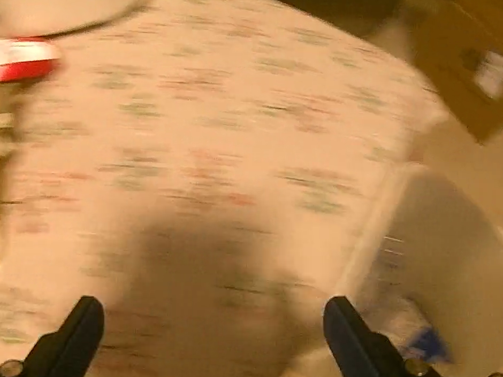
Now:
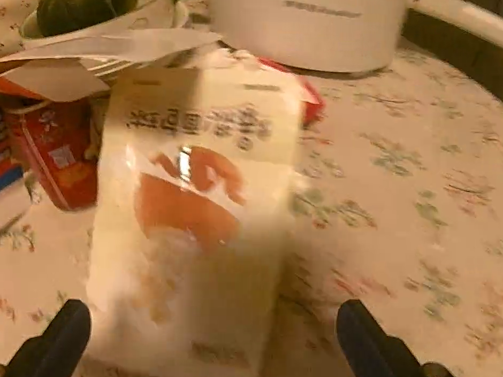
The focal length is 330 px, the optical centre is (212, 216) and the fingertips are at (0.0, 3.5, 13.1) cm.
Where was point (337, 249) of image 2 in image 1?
[49, 159]
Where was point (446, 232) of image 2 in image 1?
[155, 120]
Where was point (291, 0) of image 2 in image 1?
out of view
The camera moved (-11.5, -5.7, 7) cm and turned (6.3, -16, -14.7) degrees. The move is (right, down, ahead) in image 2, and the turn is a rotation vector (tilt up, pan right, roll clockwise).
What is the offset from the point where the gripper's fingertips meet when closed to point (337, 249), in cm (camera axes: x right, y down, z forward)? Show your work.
In image 1: (49, 159)
Lens distortion: too large to triangulate
Depth by eye ≈ 17.8 cm
Right of the camera ≈ 7.2 cm
Down from the camera ≈ 1.9 cm
From the fingertips = (right, down, depth) - fingertips = (7.2, 1.9, 17.8) - (0.0, 3.5, 13.1) = (7.2, -1.6, 4.7) cm
If I closed now, would that point be between the fingertips? no
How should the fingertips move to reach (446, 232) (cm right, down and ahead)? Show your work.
In image 1: (155, 120)
Lens distortion: too large to triangulate
Depth by eye ≈ 18.0 cm
Right of the camera ≈ 15.6 cm
Down from the camera ≈ 1.0 cm
From the fingertips = (right, down, depth) - fingertips = (15.6, 1.0, 18.0) - (0.0, 3.5, 13.1) = (15.6, -2.5, 4.9) cm
If I closed now, would that point be between the fingertips? no
